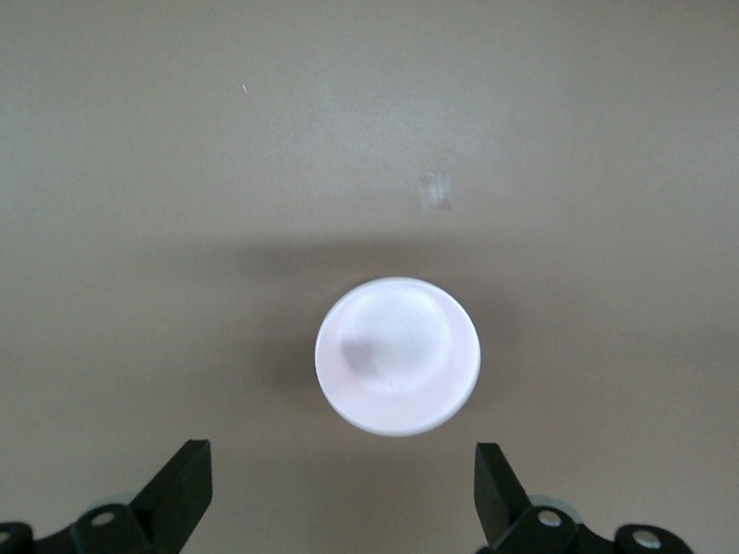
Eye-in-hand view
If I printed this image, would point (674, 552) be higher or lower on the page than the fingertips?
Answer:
lower
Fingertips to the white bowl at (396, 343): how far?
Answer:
204 mm
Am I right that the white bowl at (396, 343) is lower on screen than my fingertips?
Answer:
no
